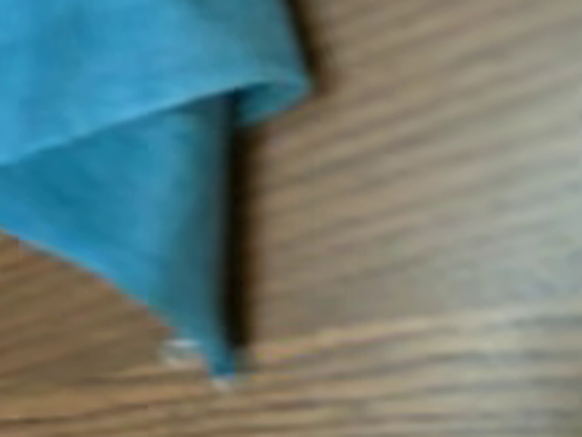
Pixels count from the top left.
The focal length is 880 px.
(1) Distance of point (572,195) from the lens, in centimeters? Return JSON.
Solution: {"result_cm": 25.5}
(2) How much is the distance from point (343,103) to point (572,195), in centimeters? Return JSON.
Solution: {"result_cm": 8.1}
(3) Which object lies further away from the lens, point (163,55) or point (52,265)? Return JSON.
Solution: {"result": "point (52,265)"}
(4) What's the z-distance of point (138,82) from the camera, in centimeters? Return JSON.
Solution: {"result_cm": 26.7}
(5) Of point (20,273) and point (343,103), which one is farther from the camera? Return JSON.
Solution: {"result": "point (20,273)"}
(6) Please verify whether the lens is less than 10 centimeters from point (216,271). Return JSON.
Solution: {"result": false}
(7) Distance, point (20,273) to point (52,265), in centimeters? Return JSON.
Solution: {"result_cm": 1.5}
